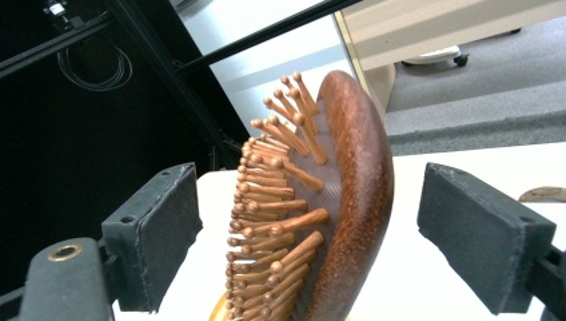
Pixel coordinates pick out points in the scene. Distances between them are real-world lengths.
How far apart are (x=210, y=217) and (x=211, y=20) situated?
48.59 inches

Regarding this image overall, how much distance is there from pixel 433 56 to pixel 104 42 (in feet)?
5.31

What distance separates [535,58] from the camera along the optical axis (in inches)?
51.83

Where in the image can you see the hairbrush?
[334,201]

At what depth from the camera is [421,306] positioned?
219 mm

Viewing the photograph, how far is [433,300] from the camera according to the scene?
0.22 meters

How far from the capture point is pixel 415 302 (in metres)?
0.22

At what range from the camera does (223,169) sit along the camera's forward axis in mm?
1578

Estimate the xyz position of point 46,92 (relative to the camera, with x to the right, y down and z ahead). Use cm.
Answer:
(-90.1, -25.7, 109.8)

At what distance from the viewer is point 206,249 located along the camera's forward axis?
1.287 feet

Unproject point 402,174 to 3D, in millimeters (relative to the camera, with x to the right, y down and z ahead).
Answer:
(144, 17, 346)

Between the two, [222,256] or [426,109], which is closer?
[222,256]

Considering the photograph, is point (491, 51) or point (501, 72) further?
point (491, 51)

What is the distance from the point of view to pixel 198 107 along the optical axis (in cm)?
142.2

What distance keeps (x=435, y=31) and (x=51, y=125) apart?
1.52 metres

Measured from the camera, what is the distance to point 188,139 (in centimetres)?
155.1

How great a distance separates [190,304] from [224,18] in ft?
4.37

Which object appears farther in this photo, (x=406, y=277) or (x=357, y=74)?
(x=357, y=74)
